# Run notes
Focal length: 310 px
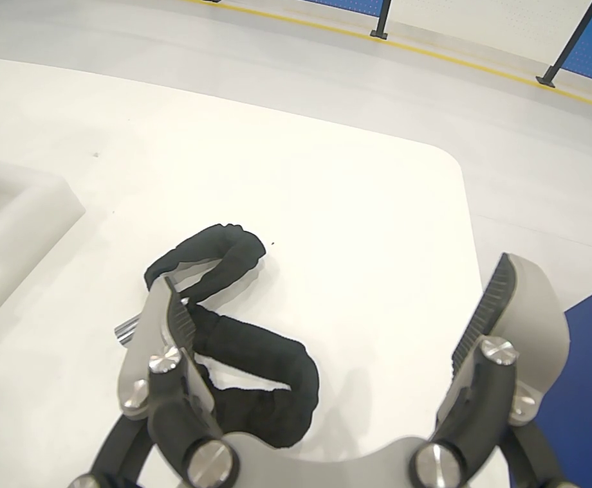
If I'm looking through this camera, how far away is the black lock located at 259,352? 23.2 cm.
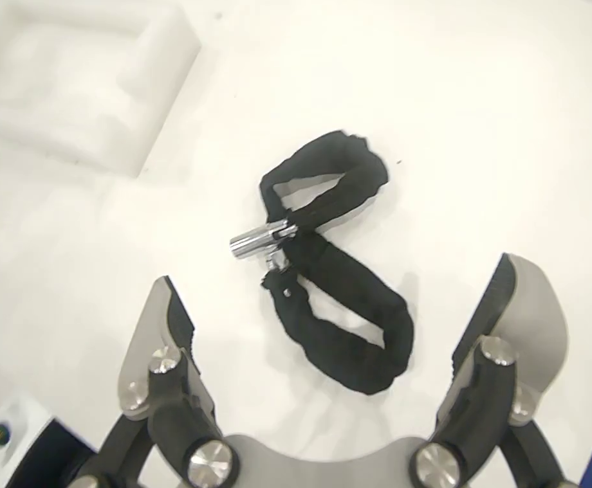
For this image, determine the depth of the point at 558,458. 19.0 cm.
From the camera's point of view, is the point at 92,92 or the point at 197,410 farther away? The point at 92,92.
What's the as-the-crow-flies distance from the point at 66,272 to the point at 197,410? 29.4 cm.
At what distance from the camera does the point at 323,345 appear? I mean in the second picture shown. 21.2 cm.
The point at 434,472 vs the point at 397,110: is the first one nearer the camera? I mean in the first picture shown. Yes.
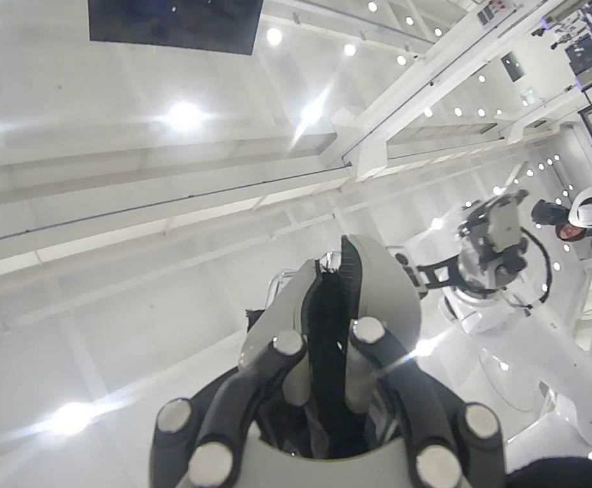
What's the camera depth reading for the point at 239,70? 395.8 cm.
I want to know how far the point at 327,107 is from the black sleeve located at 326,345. 485.3 cm.
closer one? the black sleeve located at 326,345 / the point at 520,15 The black sleeve located at 326,345.
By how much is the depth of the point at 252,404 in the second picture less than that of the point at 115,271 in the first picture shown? 5.5 cm.
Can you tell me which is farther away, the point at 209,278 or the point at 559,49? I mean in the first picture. The point at 559,49.
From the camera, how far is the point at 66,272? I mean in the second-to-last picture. 29.4 cm.
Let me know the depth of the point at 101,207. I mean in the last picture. 305.8 cm.
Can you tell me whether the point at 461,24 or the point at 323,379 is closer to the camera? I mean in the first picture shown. The point at 323,379.
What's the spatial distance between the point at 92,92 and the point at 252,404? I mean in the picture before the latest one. 35.3 cm.
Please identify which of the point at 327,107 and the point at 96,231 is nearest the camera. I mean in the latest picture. The point at 96,231.
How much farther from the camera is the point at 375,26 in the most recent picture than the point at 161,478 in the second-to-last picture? 475.5 cm.
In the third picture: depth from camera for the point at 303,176 395.0 cm.
